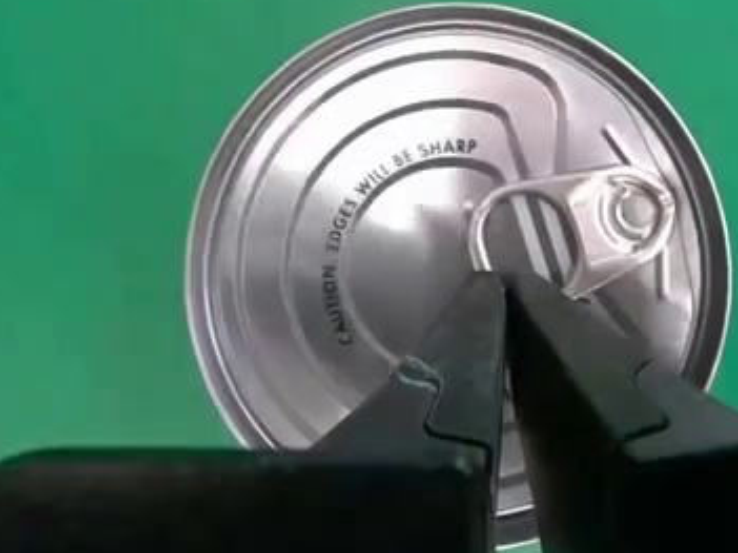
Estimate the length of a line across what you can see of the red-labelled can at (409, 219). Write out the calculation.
Real span ≈ 9.2 cm
Endpoints: (188, 252), (708, 175)
Span in pixels = √((708 - 188)² + (252 - 175)²) = 526 px
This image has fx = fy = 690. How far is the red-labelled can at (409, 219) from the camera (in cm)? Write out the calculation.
Distance from the camera = focal length · real span / span in pixels = 690 · 9.2 / 526 = 12.1 cm
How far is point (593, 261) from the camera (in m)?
0.119
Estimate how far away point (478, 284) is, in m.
0.099
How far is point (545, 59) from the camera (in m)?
0.122
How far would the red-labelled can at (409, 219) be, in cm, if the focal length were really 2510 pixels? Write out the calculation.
Distance from the camera = focal length · real span / span in pixels = 2510 · 9.2 / 526 = 43.9 cm
